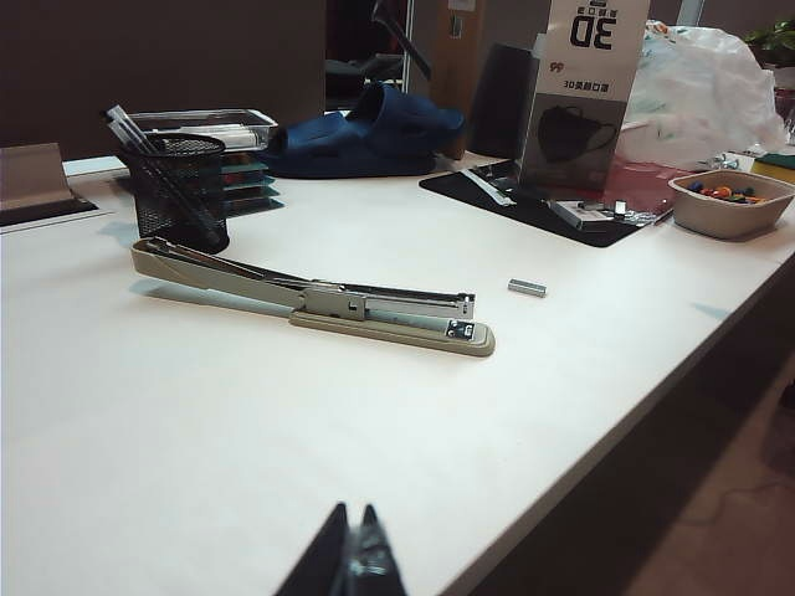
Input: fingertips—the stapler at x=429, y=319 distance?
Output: about 14 in
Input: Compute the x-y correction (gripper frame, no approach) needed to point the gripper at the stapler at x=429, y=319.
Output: right 1 in; down 6 in
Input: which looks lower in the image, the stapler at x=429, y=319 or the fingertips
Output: the fingertips
